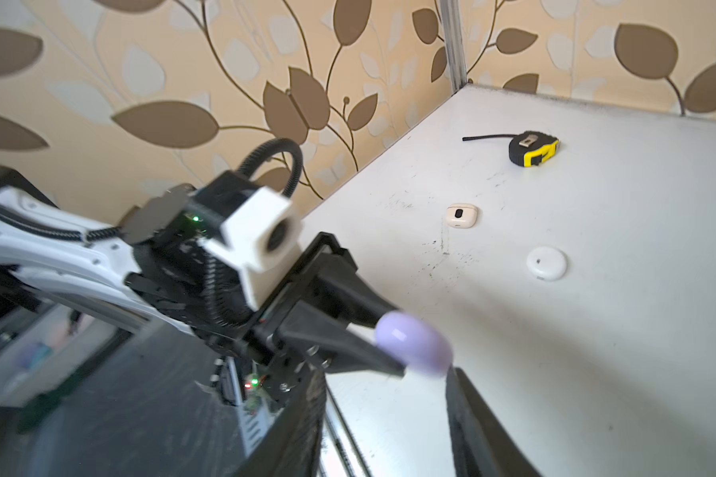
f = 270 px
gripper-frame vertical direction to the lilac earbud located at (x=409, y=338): down
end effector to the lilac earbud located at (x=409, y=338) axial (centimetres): 5.4
